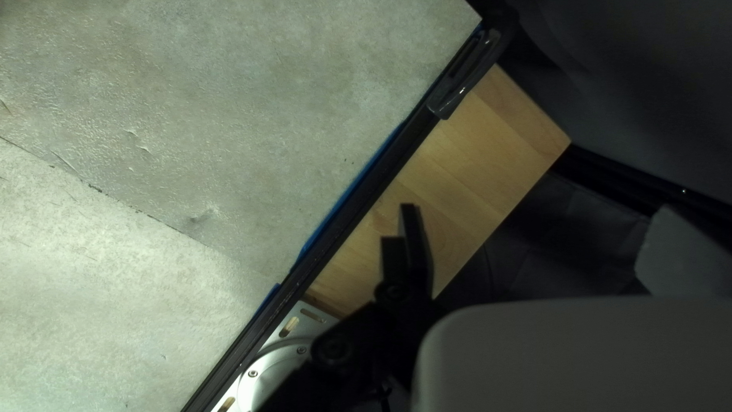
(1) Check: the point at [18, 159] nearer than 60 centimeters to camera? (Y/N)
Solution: Y
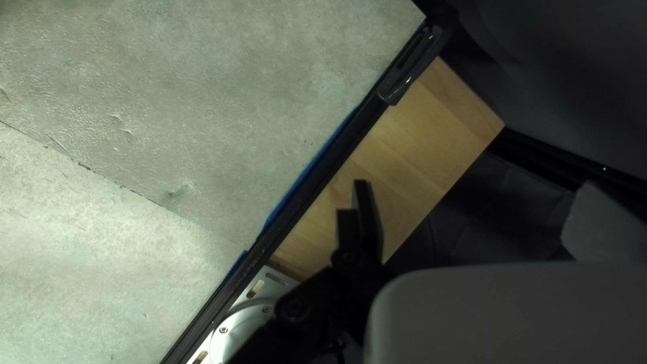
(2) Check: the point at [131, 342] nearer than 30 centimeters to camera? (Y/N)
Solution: N
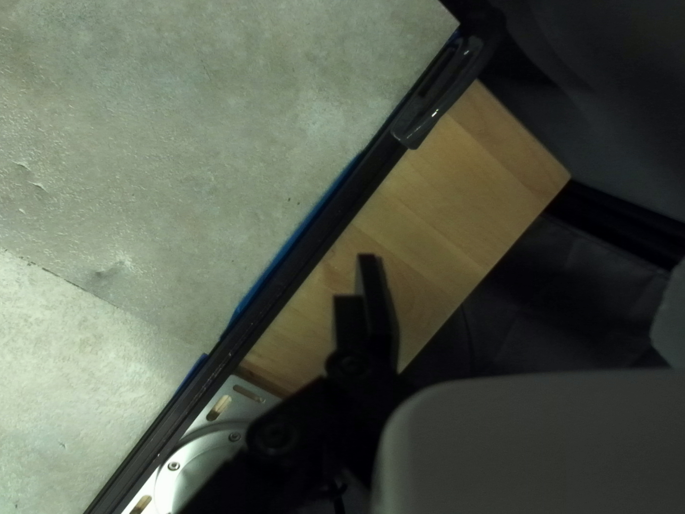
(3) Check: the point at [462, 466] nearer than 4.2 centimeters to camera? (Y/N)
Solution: N
